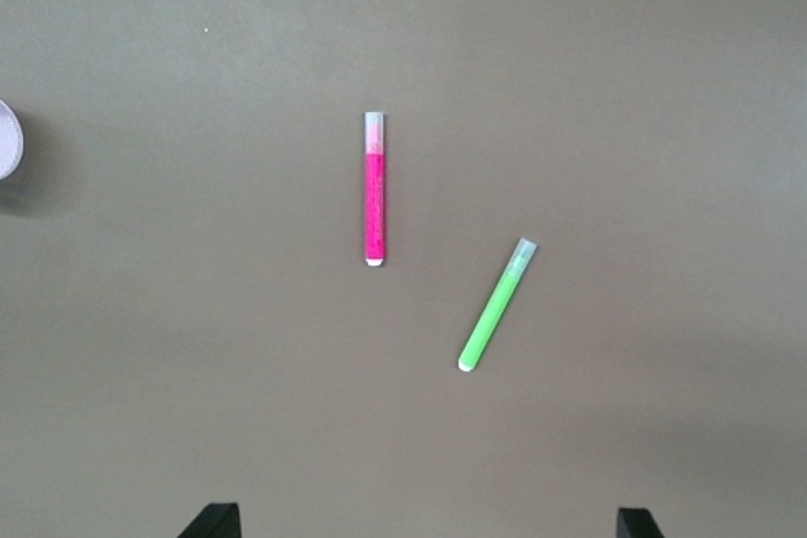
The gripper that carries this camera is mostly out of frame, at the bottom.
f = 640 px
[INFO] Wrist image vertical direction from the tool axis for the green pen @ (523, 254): up
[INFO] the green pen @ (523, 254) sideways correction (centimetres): right by 6
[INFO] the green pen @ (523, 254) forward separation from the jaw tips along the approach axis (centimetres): 41
